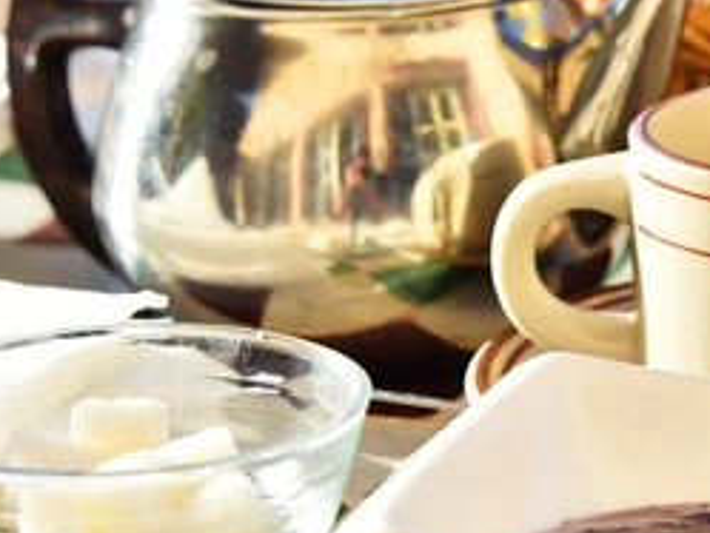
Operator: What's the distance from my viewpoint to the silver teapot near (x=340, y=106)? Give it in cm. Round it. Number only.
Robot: 78
